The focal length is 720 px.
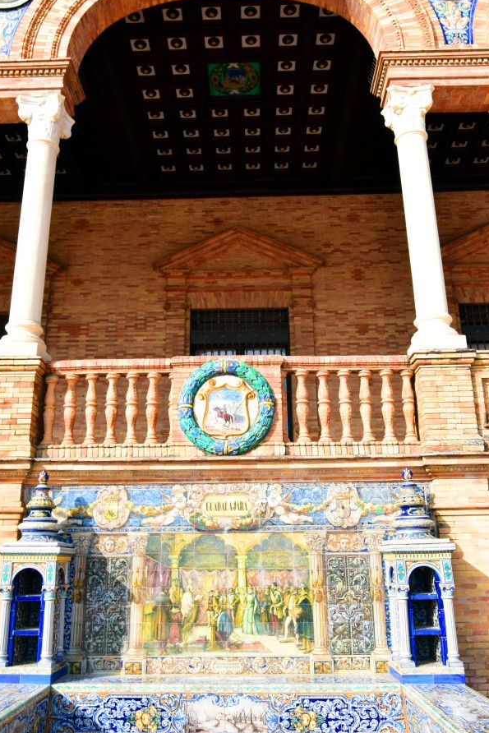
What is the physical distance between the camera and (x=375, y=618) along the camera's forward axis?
22.5ft

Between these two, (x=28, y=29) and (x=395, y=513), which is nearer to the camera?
(x=395, y=513)

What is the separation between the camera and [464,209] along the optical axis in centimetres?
1288

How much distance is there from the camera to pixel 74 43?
8.86 m

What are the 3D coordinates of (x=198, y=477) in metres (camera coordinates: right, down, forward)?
(-0.46, 1.12, 7.31)

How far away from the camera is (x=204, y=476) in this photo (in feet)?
24.0

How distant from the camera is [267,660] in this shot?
6787 mm

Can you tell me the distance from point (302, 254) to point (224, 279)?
4.62 feet

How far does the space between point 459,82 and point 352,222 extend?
4381mm

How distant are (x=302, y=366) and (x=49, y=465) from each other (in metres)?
2.82

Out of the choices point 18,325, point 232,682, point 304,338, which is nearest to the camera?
point 232,682

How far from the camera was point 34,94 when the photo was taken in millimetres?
8602

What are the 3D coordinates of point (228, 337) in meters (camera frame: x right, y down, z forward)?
(-0.28, -0.50, 12.45)

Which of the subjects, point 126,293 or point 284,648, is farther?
point 126,293

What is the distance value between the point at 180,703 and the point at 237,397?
290 cm

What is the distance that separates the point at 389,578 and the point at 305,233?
743 centimetres

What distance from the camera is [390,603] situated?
6.68m

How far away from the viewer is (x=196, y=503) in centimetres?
721

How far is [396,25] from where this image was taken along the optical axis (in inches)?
346

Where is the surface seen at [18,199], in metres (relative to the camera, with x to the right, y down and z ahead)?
(-4.09, -3.03, 12.96)

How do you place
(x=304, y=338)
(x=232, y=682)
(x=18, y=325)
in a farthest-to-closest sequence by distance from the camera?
(x=304, y=338) → (x=18, y=325) → (x=232, y=682)

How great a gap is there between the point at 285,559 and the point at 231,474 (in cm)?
97

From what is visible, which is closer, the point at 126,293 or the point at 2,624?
the point at 2,624
